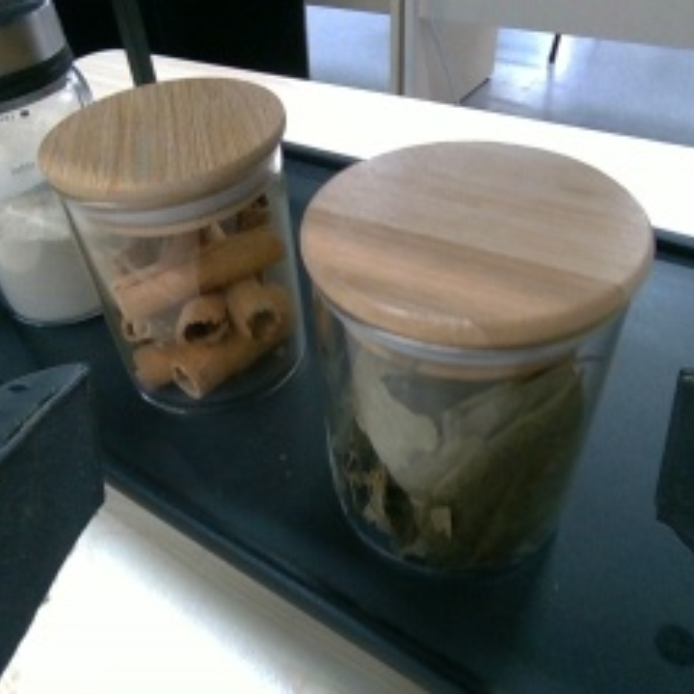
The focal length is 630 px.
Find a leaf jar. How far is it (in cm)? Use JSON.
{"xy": [472, 360], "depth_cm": 10.7}
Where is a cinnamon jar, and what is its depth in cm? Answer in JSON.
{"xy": [192, 247], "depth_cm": 16.1}
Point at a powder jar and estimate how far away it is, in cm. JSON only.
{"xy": [1, 160], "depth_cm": 19.1}
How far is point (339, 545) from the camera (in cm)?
16.5
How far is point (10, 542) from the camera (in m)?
0.07
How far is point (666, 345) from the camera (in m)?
0.21
